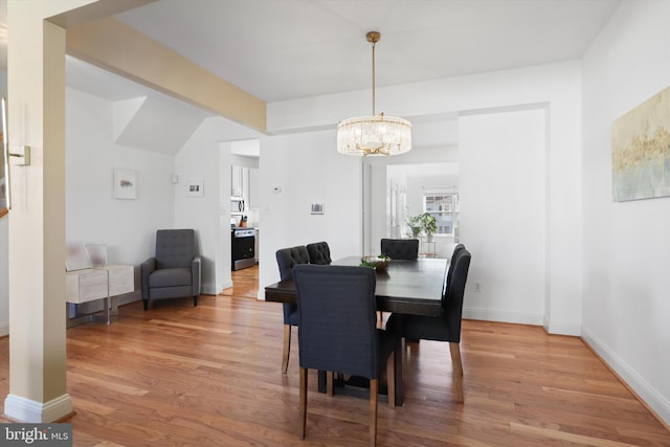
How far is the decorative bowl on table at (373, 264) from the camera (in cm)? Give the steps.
Edges: (361, 262), (388, 264)
Physical size ≈ 23.6 cm
Size in the image = √((388 - 361)² + (264 - 262)²) = 27 px
Focal length ≈ 360 px
Distance from the camera = focal length × physical size / size in the image = 360 × 23.6 / 27 = 314.7 cm
